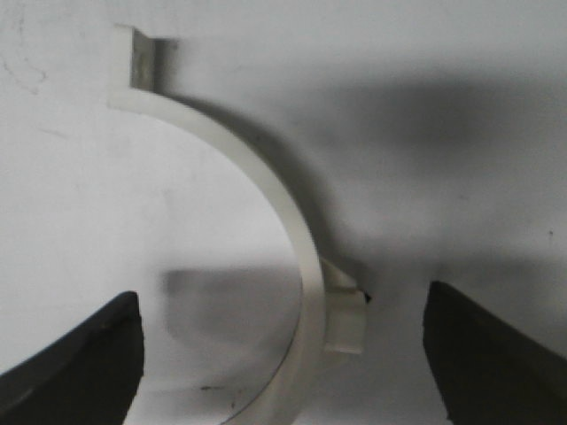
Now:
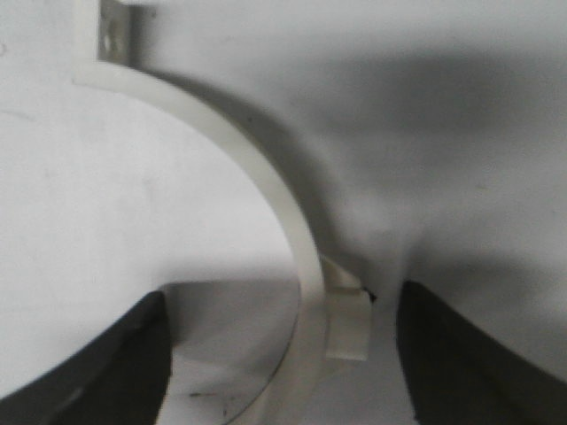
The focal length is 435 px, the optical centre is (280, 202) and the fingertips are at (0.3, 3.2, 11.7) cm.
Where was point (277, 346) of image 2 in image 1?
[282, 340]
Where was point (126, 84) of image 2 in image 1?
[150, 107]
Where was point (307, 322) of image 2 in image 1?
[309, 317]
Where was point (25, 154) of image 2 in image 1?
[59, 168]
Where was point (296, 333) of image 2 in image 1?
[299, 328]
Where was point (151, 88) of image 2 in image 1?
[172, 110]
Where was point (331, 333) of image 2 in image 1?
[330, 328]
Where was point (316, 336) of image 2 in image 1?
[317, 330]
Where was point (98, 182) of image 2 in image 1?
[123, 193]
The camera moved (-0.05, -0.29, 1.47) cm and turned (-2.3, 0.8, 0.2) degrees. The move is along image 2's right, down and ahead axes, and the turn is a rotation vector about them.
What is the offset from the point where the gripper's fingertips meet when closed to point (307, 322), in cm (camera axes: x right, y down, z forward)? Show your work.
Match in image 1: (309, 317)
Lens distortion: small
Corrected for the turn = (309, 317) rotated by (2.3, -0.8, -0.2) degrees = (303, 298)
Disparity in y = 298 - 322 = -24 px
Pixels from centre = 298 - 202 = 96 px
Depth = (focal length * move down - pixels from centre * move ahead) / disparity = (435 * (-0.29) - 96 * 1.47) / (-24) = (-126.15 - 141.12) / (-24) = -267.27 / (-24) = 11.1 cm
Right of the camera = (x - centre x) * depth / focal length = (307 - 280) * 11.1 / 435 = 0.7 cm
Down from the camera = (y - centre y) * depth / focal length = (322 - 202) * 11.1 / 435 = 3.1 cm
Offset = (right, down, depth) - fingertips = (0.7, 3.1, 11.1) - (0.3, 3.2, 11.7) = (0.4, -0.1, -0.6) cm
Is that point where the fingertips would close? yes
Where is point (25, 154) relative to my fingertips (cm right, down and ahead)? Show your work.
Match in image 1: (59, 168)
Lens distortion: small
Corrected for the turn = (59, 168) rotated by (2.3, -0.8, -0.2) degrees = (50, 151)
Disparity in x = 50 - 25 = 25 px
Pixels from centre = 50 - 280 = -230 px
Depth = (focal length * move right - pixels from centre * move ahead) / disparity = (435 * (-0.05) - (-230) * 1.47) / 25 = (-21.75 - (-338.1)) / 25 = 316.35 / 25 = 12.7 cm
Right of the camera = (x - centre x) * depth / focal length = (25 - 280) * 12.7 / 435 = -7.4 cm
Down from the camera = (y - centre y) * depth / focal length = (154 - 202) * 12.7 / 435 = -1.4 cm
Offset = (right, down, depth) - fingertips = (-7.4, -1.4, 12.7) - (0.3, 3.2, 11.7) = (-7.7, -4.6, 1.0) cm
Is that point where the fingertips would close? no
